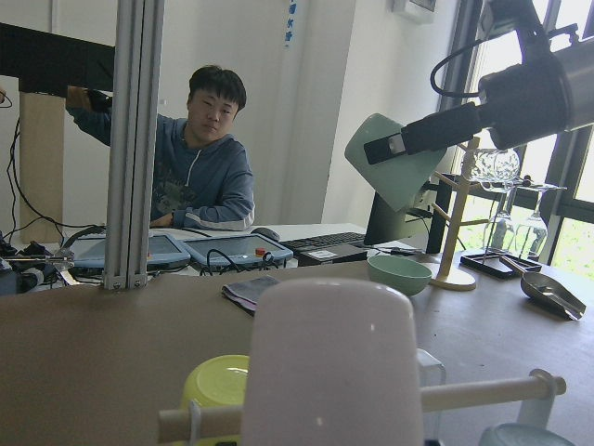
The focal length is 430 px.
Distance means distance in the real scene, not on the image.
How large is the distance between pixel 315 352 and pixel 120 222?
0.64 metres

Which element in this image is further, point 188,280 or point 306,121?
point 306,121

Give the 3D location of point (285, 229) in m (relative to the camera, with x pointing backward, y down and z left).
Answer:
(-1.719, 0.014, 0.048)

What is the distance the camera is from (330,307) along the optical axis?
126mm

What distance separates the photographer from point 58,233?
3.926 feet

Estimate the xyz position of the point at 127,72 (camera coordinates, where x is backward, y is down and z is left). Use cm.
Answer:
(-63.4, -22.4, 24.9)

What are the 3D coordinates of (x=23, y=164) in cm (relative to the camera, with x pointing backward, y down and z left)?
(-111.8, -15.8, 71.1)

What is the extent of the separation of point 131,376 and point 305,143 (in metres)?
2.21

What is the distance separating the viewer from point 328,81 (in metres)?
2.45

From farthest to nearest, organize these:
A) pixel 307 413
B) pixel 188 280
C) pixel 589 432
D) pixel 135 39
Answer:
pixel 188 280 → pixel 135 39 → pixel 589 432 → pixel 307 413

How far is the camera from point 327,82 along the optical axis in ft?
8.06

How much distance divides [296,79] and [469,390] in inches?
100.74

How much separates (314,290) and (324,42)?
8.371ft

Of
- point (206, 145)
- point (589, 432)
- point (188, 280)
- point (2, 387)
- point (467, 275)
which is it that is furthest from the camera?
point (206, 145)

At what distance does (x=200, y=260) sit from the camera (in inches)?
45.28

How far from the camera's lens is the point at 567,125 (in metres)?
0.34

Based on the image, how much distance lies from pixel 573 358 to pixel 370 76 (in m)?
2.10

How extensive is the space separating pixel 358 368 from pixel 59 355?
51.3 cm

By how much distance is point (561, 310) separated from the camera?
900mm

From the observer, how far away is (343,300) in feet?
0.42

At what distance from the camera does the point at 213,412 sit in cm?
19.6

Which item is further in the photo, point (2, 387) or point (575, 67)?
point (2, 387)

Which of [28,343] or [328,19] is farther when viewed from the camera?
[328,19]
